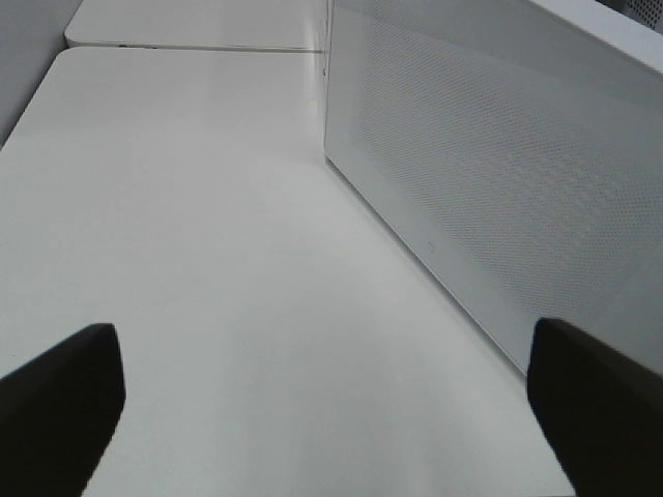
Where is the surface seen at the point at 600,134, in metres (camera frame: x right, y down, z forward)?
(0.128, -0.043, 0.243)

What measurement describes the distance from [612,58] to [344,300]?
0.260 metres

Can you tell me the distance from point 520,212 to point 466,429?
152mm

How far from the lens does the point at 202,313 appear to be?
40.6 cm

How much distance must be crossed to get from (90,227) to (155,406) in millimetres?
192

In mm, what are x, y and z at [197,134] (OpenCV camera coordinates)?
(-144, -100, 558)

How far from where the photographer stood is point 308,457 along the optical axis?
334 mm

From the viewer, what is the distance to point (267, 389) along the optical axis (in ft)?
1.198

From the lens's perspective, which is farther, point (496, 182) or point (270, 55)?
point (270, 55)

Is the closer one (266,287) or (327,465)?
(327,465)

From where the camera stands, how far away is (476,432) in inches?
13.64

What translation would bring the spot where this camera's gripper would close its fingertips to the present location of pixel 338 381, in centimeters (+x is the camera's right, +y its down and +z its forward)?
(0.6, 8.1, 24.9)

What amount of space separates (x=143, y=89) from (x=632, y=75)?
53.8 centimetres

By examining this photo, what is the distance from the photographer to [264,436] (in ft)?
1.126

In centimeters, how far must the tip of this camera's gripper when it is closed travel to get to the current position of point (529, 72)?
21.1

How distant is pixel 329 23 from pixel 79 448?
0.393 metres

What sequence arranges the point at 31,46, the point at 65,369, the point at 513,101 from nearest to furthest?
the point at 65,369 → the point at 513,101 → the point at 31,46

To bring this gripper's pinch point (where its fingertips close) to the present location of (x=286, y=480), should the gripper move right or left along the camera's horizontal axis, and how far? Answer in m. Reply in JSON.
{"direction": "left", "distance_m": 0.027}

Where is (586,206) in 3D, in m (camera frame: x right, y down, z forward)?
(0.133, -0.010, 0.266)

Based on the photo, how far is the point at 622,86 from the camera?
0.224 m

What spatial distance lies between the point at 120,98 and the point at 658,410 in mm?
624

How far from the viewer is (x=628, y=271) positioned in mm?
257

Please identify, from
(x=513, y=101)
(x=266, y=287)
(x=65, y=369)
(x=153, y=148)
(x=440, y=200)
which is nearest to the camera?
(x=65, y=369)

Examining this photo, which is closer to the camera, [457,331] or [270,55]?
[457,331]

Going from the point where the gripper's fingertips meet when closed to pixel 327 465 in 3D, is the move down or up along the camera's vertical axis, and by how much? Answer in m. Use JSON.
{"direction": "down", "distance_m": 0.122}

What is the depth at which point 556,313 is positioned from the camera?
31.4 centimetres

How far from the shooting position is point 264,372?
374 millimetres
